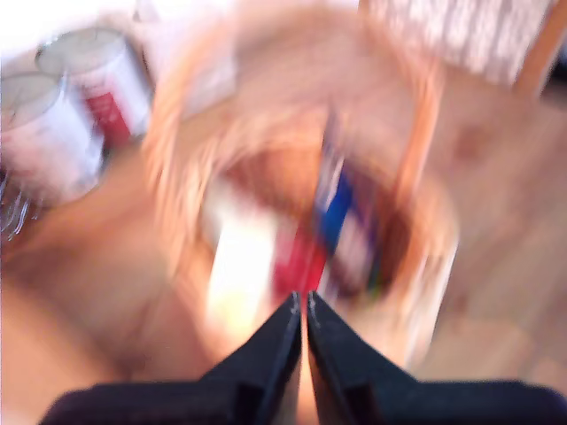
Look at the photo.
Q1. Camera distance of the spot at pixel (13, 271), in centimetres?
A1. 40.6 cm.

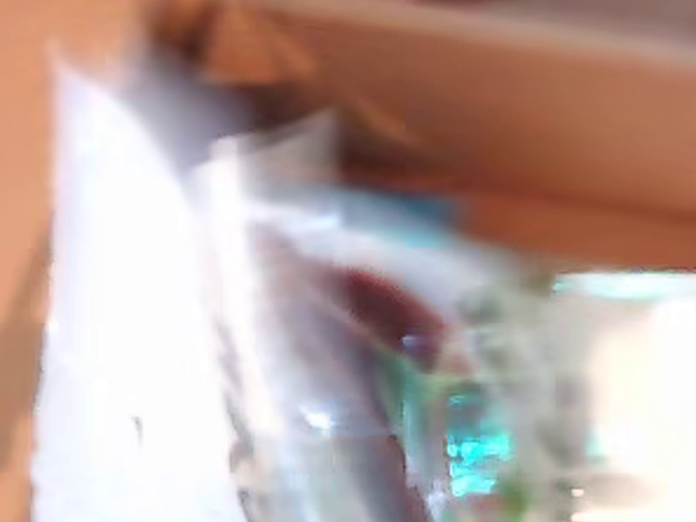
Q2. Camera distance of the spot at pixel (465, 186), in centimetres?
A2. 25.9 cm.

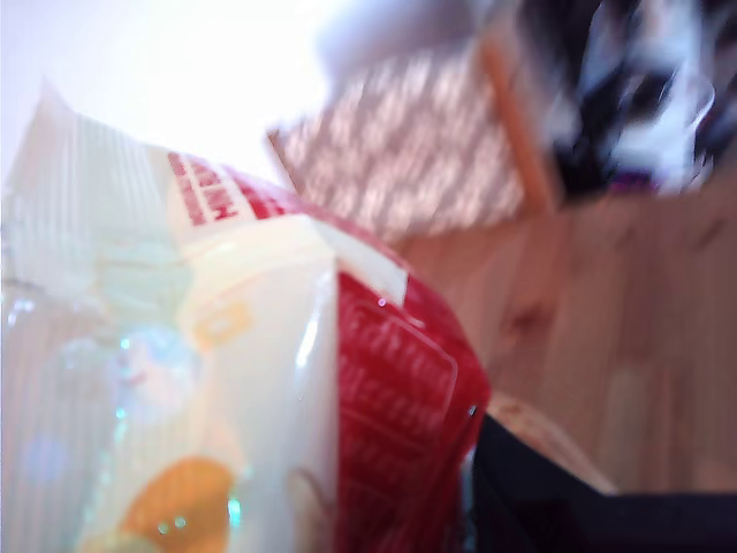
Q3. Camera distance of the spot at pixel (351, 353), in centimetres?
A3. 8.6 cm.

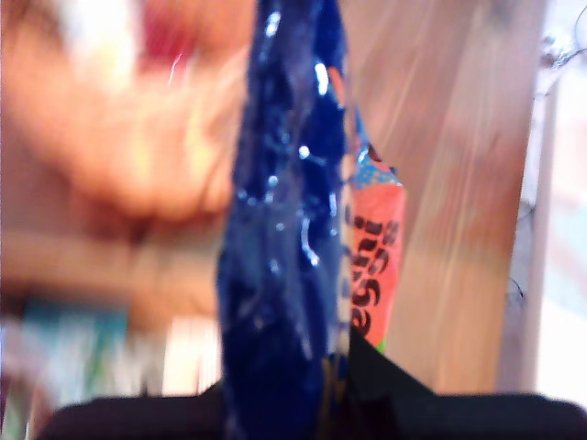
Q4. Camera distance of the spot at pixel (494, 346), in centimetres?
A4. 31.4 cm.

